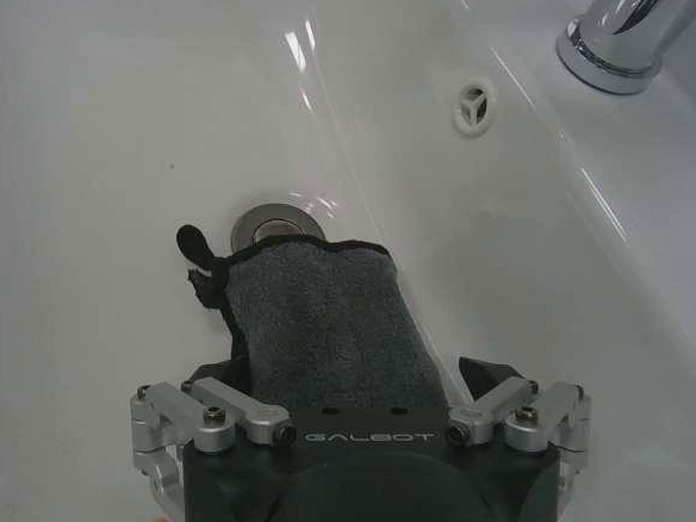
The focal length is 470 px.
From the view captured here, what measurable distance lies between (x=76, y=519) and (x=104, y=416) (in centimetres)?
4.3

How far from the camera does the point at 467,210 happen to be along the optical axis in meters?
0.243

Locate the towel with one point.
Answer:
(330, 329)

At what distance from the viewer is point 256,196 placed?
0.988 ft

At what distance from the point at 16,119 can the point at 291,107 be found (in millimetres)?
176

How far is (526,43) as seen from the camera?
0.784ft

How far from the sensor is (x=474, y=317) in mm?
233

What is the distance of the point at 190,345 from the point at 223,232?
0.074m

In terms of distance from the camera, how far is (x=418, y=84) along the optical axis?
27.0 centimetres

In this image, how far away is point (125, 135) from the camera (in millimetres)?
291

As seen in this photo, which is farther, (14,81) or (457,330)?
(14,81)

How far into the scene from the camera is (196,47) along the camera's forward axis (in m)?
0.333

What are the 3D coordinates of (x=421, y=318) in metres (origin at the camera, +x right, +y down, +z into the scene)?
(0.039, 0.031, 0.252)

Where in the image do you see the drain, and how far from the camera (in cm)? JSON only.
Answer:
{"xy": [274, 223], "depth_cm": 29.3}

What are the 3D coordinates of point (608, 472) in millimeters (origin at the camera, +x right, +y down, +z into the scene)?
(101, 82, 183)

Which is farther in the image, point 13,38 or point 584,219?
point 13,38

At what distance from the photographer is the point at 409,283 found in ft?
0.865

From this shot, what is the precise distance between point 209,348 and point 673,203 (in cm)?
22.8

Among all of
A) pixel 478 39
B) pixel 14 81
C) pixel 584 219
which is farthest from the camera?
pixel 14 81
